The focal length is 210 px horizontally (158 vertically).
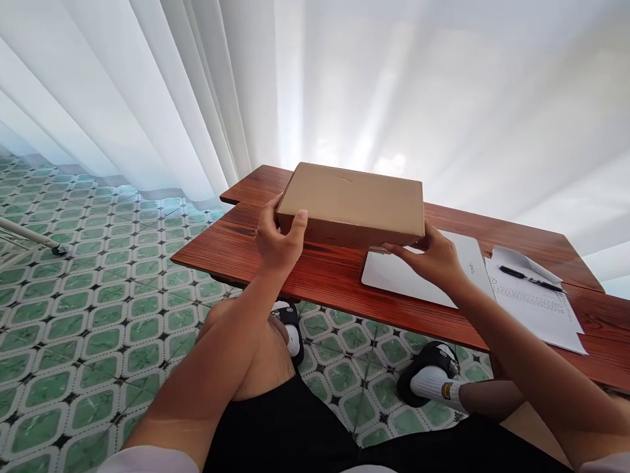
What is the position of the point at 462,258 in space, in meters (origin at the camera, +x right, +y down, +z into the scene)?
(0.340, 0.067, 0.466)

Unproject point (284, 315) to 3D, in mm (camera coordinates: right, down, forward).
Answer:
(-106, 360, 724)

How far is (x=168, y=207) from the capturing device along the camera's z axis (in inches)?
45.78

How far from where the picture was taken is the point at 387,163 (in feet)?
1.935

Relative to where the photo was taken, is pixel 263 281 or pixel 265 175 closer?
pixel 263 281

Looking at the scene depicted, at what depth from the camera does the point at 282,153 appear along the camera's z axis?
691 millimetres

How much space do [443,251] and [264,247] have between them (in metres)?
0.247

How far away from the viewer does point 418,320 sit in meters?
0.355

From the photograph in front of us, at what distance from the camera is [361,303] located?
370mm

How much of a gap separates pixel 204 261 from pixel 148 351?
2.024 ft

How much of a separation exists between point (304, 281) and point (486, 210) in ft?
2.046

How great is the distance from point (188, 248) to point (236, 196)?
23.2cm

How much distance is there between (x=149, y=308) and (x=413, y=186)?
3.340ft

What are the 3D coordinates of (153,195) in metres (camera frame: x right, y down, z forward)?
(-0.816, -0.271, 1.080)

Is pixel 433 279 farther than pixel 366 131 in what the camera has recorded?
No

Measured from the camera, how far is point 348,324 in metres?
0.802

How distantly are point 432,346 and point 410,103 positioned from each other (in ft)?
3.282

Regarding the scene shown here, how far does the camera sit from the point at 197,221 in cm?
111.7

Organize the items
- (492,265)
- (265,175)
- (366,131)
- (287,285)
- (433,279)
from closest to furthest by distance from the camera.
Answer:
1. (433,279)
2. (287,285)
3. (492,265)
4. (366,131)
5. (265,175)

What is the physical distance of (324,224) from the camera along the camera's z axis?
0.438 meters

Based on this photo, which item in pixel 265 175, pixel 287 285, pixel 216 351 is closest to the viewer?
pixel 216 351

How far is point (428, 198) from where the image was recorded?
62.2 centimetres
